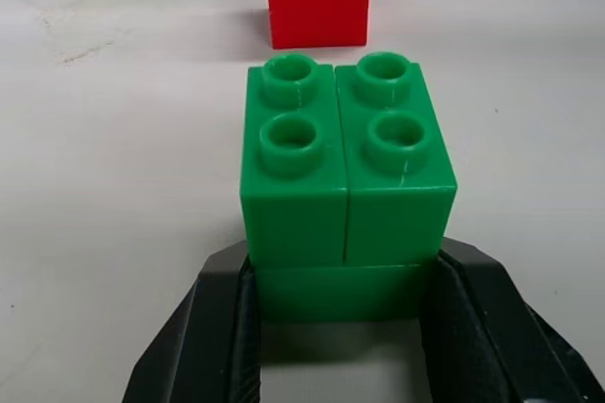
- What's the biggest dimension of the green cube? [centimeters] A rough figure will do.
- 5 cm.
- open gripper how much for the green cube? [centimeters] A rough figure will do.
- 3 cm.
- depth from camera for the green cube
[centimeters] A rough figure will do.
- 8 cm.
